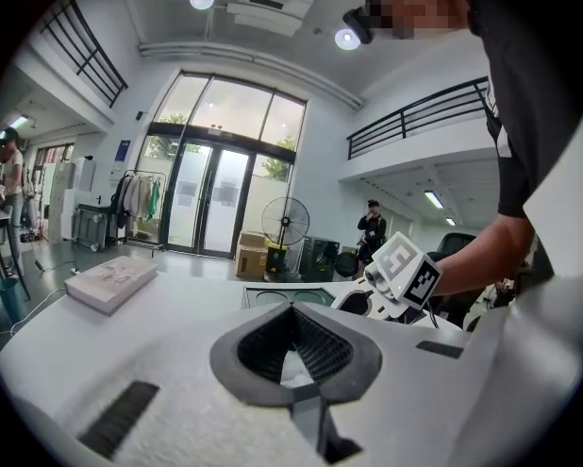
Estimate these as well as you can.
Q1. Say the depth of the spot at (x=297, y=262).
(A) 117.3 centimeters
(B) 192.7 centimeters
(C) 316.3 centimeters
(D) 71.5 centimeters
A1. C

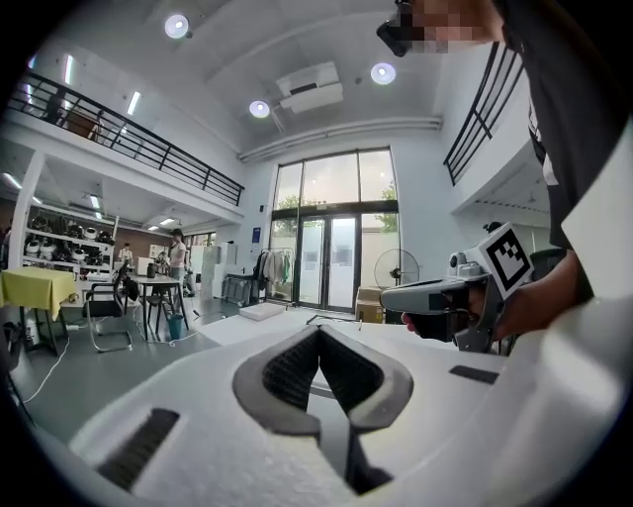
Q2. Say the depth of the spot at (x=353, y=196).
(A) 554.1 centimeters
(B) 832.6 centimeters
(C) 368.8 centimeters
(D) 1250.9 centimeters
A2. C

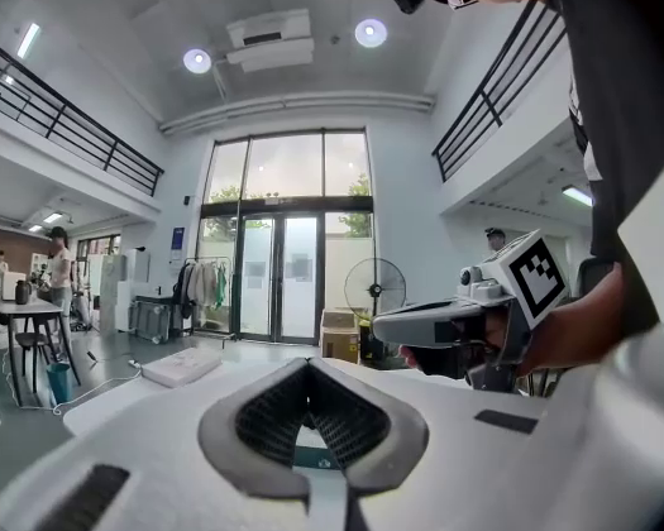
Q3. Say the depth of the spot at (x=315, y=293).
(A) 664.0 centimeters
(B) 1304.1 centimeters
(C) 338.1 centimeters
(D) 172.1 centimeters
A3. C

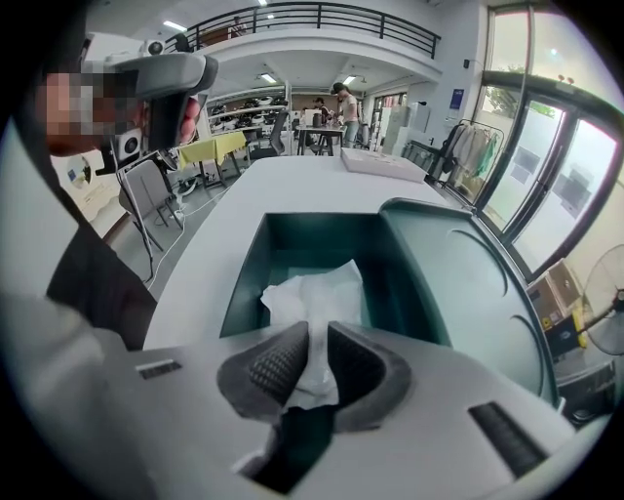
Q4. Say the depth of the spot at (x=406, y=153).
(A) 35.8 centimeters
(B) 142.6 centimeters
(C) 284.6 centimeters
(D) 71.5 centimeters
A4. C

